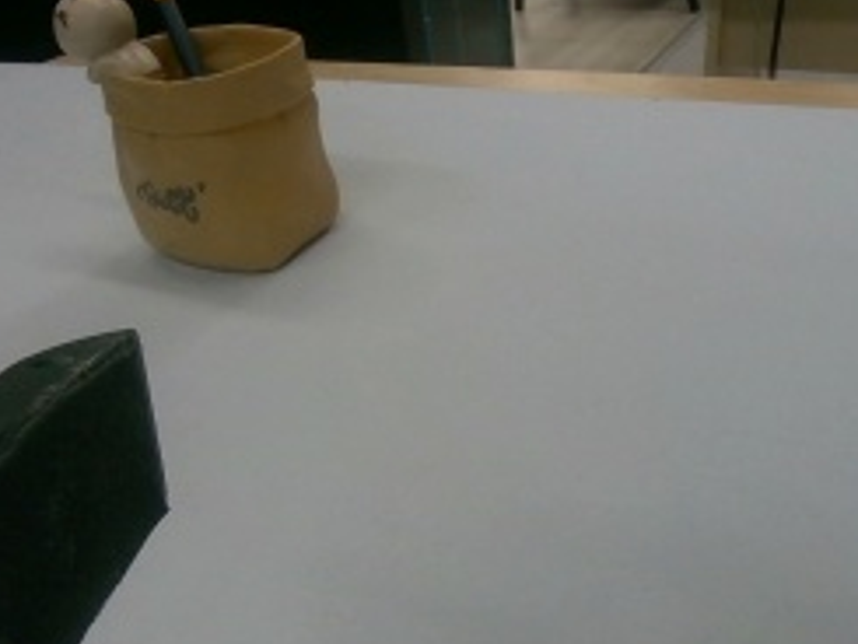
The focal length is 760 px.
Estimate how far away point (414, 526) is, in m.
0.190
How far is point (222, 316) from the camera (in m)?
0.279
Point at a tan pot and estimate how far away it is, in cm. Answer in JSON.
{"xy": [218, 148], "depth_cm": 27.0}
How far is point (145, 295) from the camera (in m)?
0.298
